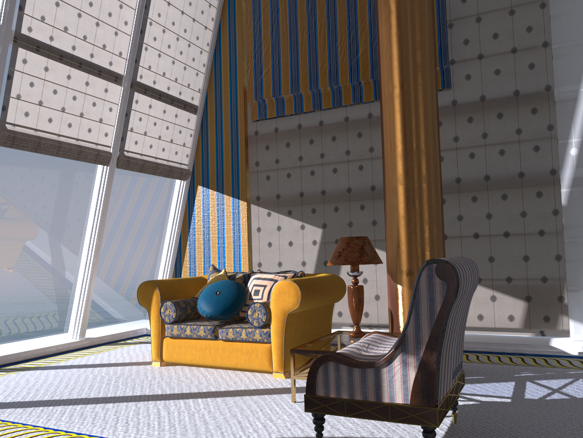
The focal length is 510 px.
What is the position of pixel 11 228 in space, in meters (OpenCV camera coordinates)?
(-14.68, 0.20, 25.45)

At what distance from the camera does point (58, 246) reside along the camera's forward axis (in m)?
27.2

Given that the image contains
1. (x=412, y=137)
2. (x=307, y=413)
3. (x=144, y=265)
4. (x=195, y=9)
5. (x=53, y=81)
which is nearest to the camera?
(x=307, y=413)

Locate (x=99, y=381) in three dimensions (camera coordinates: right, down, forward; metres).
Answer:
(-1.71, 1.33, 4.28)

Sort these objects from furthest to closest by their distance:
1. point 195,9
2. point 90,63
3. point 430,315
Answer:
point 195,9
point 90,63
point 430,315

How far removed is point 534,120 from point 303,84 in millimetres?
2784

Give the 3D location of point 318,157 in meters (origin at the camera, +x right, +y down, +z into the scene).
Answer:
(0.21, -0.87, 6.52)

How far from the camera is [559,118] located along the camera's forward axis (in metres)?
5.19

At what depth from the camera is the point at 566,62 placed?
17.0ft

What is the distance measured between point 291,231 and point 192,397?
3239 millimetres

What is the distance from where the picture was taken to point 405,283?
4.14 m

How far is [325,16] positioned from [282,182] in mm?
2164

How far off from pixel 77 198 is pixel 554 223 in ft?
89.6

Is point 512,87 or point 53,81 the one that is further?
point 512,87

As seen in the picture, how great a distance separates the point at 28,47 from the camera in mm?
4877

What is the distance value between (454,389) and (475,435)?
1.12 ft

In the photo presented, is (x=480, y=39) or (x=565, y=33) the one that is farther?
(x=480, y=39)

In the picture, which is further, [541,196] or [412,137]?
[541,196]

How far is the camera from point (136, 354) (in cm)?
549

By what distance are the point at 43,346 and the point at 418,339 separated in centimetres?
492

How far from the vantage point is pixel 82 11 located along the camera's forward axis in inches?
209

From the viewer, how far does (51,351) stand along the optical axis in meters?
5.69

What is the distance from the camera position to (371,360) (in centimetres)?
247
